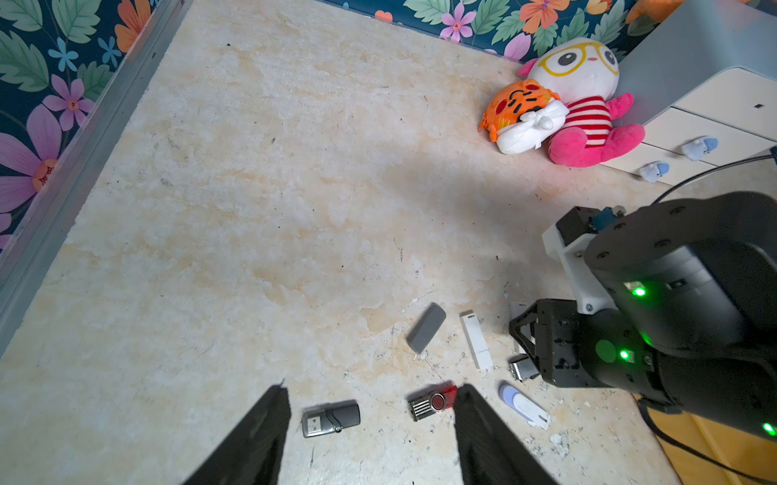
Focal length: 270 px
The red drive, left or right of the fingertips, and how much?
Right by 5.6 centimeters.
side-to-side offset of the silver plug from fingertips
Left by 4.4 centimeters.
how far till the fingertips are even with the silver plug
9.7 centimeters.
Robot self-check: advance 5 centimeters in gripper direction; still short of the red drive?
Yep.
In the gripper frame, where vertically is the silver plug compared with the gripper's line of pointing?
Down by 16.7 centimeters.
